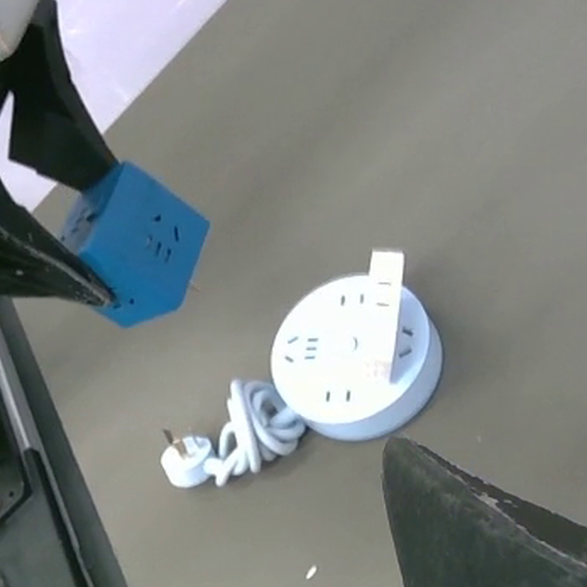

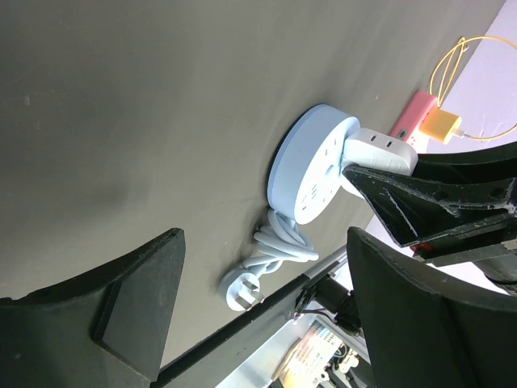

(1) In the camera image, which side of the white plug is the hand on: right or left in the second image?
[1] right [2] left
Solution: [2]
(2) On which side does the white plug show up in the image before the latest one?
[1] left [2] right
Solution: [1]
